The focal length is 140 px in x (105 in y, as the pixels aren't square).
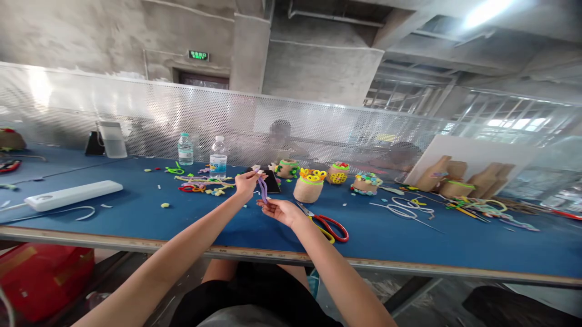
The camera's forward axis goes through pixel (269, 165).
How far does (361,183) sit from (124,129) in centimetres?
125.0

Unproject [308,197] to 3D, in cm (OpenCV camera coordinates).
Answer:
(13.4, 14.5, 49.9)

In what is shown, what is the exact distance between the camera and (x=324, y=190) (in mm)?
674

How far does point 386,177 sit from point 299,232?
1075 mm

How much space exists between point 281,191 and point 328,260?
330mm

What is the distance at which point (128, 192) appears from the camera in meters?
0.447

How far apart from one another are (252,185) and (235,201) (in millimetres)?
77

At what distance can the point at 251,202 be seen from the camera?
467mm

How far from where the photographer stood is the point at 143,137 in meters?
0.808

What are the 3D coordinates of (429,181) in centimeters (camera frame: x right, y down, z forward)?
(87.1, 11.2, 78.8)

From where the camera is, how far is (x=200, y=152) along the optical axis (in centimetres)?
86.8

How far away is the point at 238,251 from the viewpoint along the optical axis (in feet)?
0.986

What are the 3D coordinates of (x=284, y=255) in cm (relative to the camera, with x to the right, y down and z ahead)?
(3.0, 25.0, 30.3)

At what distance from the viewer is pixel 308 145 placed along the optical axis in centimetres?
151.5

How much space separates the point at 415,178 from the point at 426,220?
1.695 feet

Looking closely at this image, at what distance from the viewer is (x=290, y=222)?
1.097 ft

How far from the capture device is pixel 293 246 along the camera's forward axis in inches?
12.63

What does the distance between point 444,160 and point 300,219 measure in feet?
3.158
